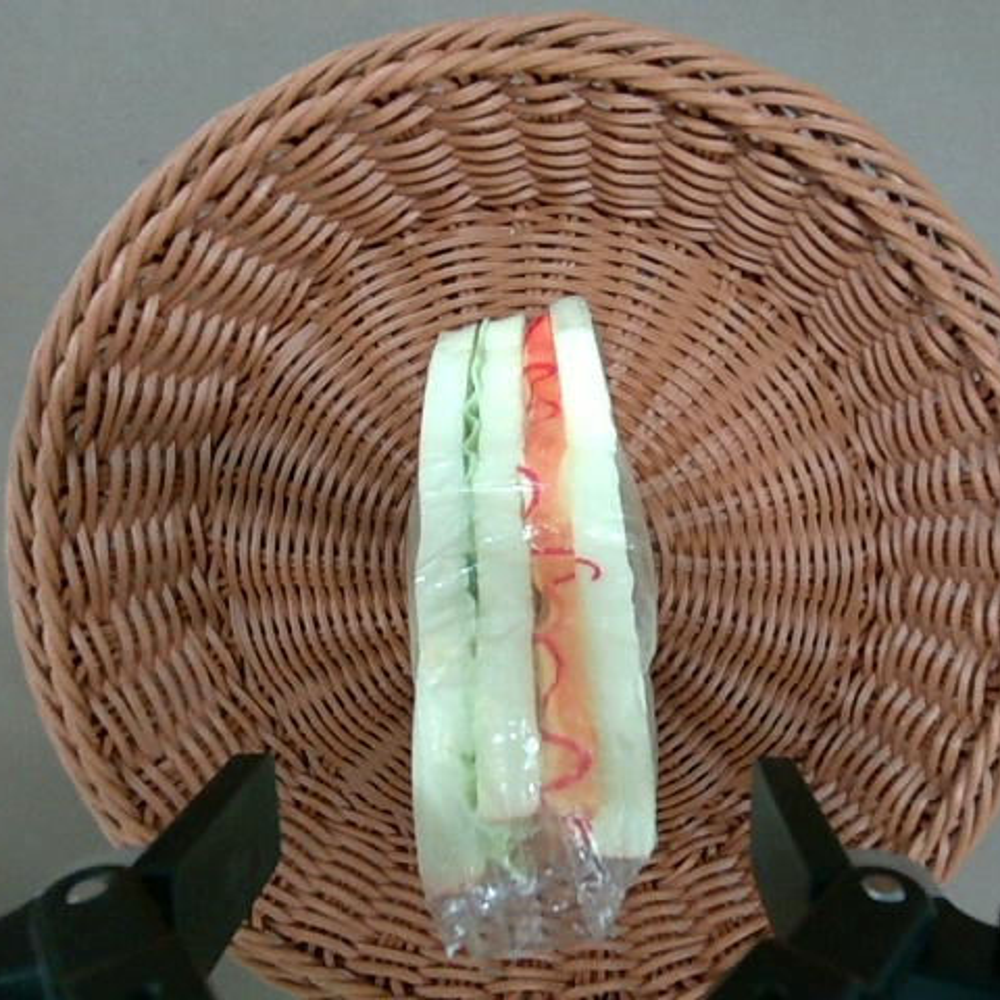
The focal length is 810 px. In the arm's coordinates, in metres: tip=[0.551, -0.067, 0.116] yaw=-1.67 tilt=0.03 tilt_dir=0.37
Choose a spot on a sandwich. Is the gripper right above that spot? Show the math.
Sandwich: pixel (530, 644)
Where the gripper would land: (520, 769)
Error right in the picture ~ 0.002 m
Error up in the picture ~ 0.023 m
Picture right, in the arm's axes = (cos(yaw), sin(yaw)) = (cos(-1.67), sin(-1.67)) = (-0.099, -0.995)
Picture up, in the arm's axes = (-sin(yaw), cos(yaw)) = (0.995, -0.099)
Move = error right * picture right + error up * picture up = 0.002 * (-0.099, -0.995) + 0.023 * (0.995, -0.099) = (0.023, -0.004) m
Goal = tip + move = (0.551, -0.067) + (0.023, -0.004) = (0.574, -0.071) m
Length of the move = sqrt(0.023**2 + (-0.004)**2) = 0.023 m
Lined up (within 0.02 m)? 0.023 >= 0.02, so no
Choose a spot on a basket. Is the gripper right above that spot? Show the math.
Basket: pixel (848, 417)
Where the gripper would land: (520, 769)
Error right in the picture ~ 0.097 m
Error up in the picture ~ 0.068 m
Picture right, in the arm's axes = (cos(yaw), sin(yaw)) = (cos(-1.67), sin(-1.67)) = (-0.099, -0.995)
Picture up, in the arm's axes = (-sin(yaw), cos(yaw)) = (0.995, -0.099)
Move = error right * picture right + error up * picture up = 0.097 * (-0.099, -0.995) + 0.068 * (0.995, -0.099) = (0.058, -0.103) m
Goal = tip + move = (0.551, -0.067) + (0.058, -0.103) = (0.609, -0.170) m
Length of the move = sqrt(0.058**2 + (-0.103)**2) = 0.118 m
Lined up (within 0.02 m)? 0.118 >= 0.02, so no
